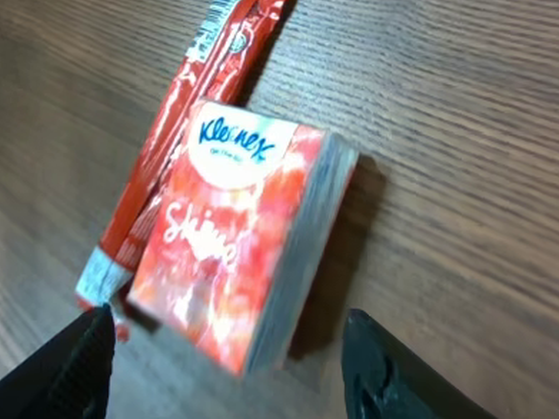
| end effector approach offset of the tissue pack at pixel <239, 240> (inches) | 1.6 |
